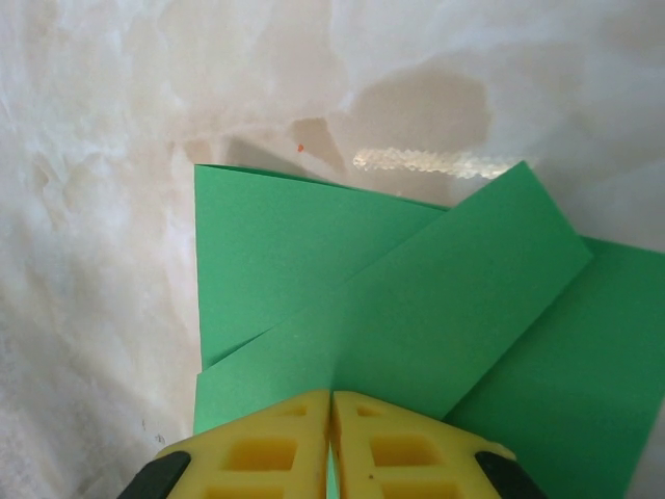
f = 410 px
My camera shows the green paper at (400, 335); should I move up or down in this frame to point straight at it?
up

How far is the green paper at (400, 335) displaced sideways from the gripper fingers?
1.2 cm to the right

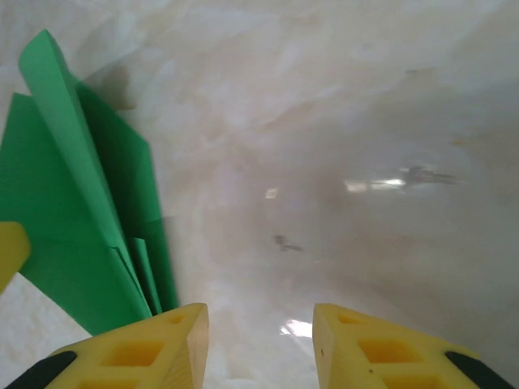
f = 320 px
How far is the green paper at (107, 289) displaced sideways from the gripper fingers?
7.5 cm to the left

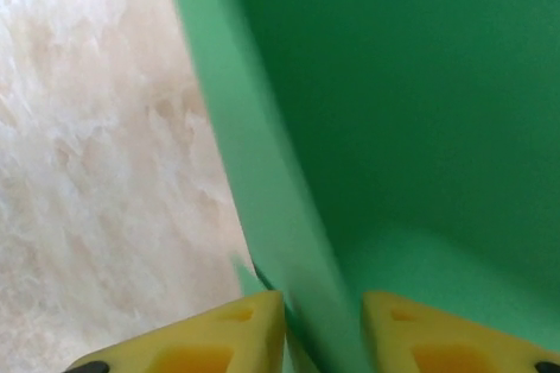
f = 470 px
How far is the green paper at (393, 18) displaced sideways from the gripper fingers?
1.5 cm to the right

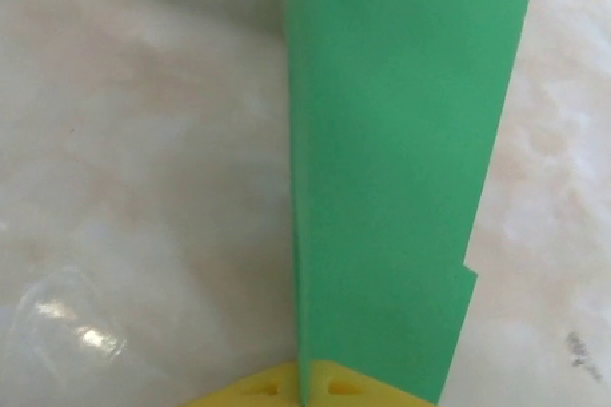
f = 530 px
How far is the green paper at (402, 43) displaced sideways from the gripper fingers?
2.7 cm to the right

